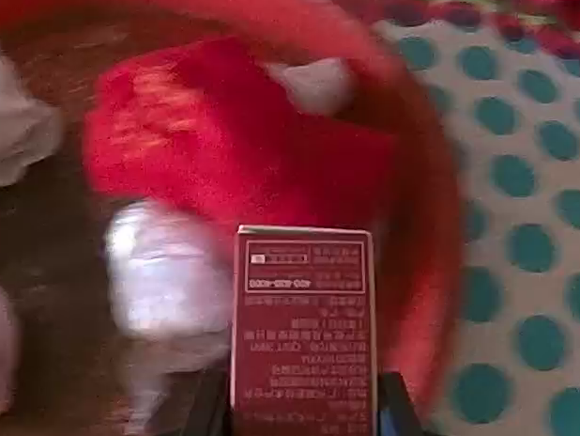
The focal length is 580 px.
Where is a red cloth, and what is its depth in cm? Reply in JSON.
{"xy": [196, 129], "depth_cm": 15.9}
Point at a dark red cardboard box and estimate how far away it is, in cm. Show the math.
Pixel: (306, 303)
Opposite edges: (231, 381), (374, 381)
Apparent size = 374 − 231 = 143 px
Physical size ≈ 2.6 cm
Distance = focal length × physical size / apparent size = 580 × 2.6 / 143 = 10.5 cm
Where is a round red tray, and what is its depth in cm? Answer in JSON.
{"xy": [76, 14], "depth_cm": 29.7}
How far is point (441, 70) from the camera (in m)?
0.29
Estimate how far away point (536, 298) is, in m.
0.22
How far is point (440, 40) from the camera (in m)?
0.30
